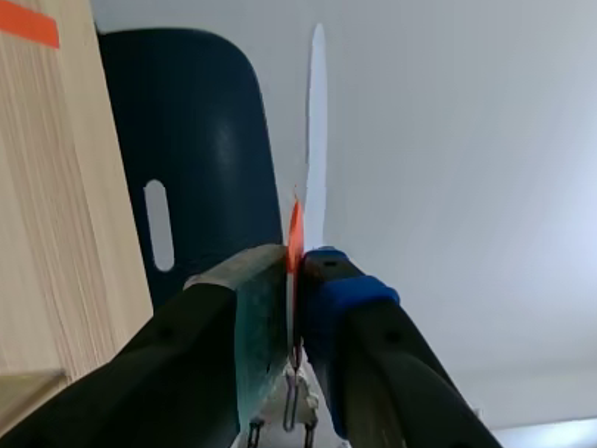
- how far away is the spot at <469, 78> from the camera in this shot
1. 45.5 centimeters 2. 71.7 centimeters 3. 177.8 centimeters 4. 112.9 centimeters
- 4
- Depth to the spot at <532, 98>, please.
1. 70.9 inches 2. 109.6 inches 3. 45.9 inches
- 3
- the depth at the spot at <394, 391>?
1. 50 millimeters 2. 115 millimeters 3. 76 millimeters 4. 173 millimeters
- 3
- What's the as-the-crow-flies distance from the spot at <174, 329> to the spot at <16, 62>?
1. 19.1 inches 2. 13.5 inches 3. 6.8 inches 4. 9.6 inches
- 2
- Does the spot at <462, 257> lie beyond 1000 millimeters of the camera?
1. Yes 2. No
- 1
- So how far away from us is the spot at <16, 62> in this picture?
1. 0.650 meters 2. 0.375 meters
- 2
